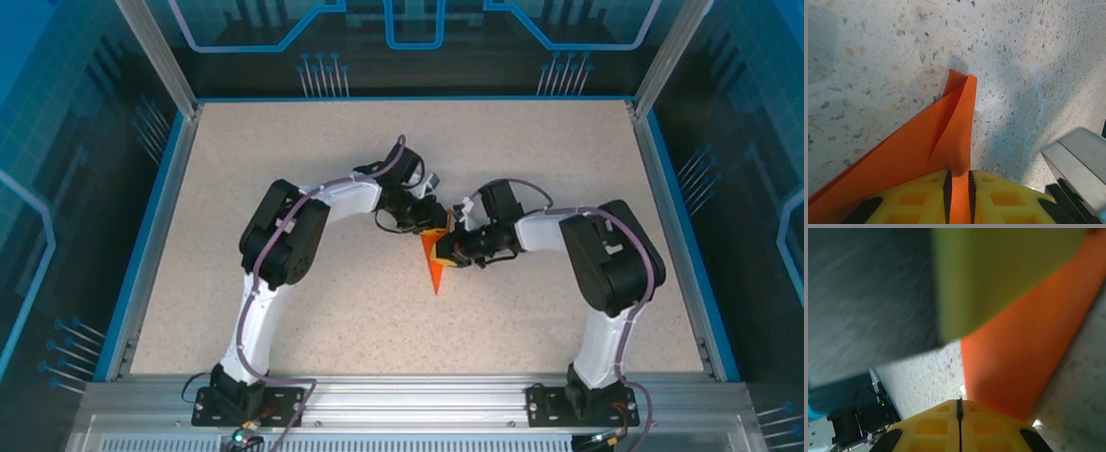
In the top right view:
- Fingertips to the paper at <924, 145>: how far in centimetres?
- 3.0 centimeters
